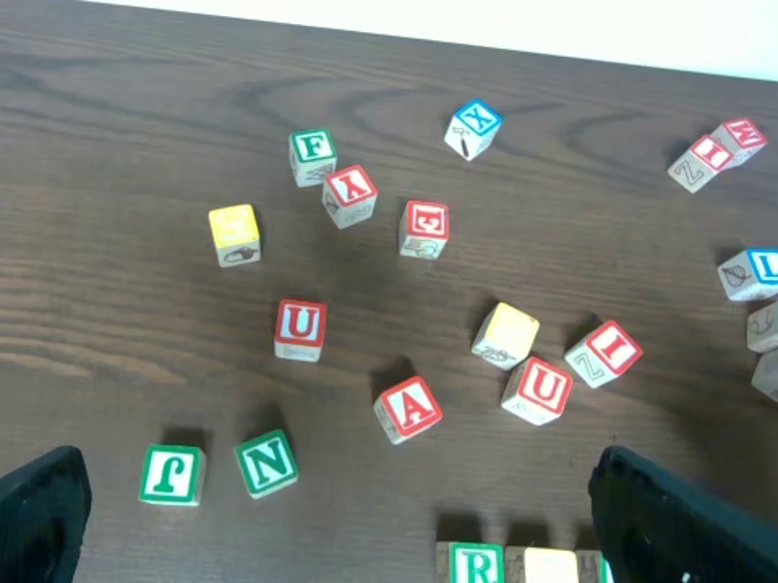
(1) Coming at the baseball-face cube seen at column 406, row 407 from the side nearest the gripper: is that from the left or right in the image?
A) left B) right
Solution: A
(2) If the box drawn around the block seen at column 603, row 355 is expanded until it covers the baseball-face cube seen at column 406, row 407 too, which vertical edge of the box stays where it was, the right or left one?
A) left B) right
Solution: B
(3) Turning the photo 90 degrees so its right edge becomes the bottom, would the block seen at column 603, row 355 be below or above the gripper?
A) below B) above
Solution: A
